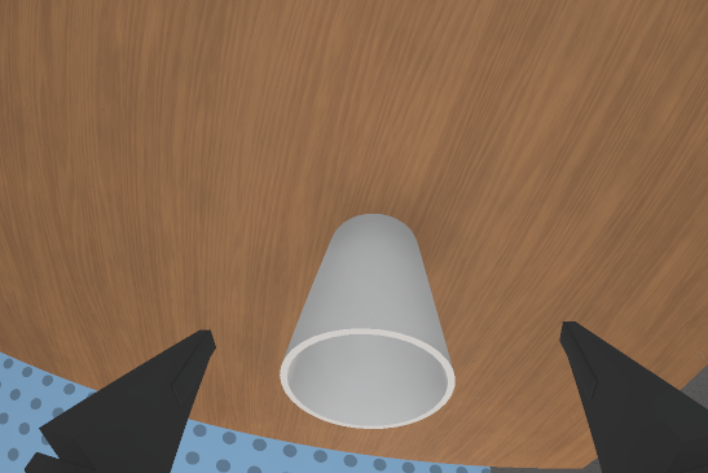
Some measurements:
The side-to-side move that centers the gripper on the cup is 8 millimetres to the left.
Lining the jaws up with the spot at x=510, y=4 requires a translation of 51 millimetres to the right and 100 millimetres up.
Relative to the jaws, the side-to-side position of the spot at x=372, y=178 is 12 millimetres to the left.
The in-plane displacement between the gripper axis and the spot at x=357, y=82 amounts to 16 millimetres to the left and 64 millimetres up.
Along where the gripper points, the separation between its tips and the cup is 46 millimetres.
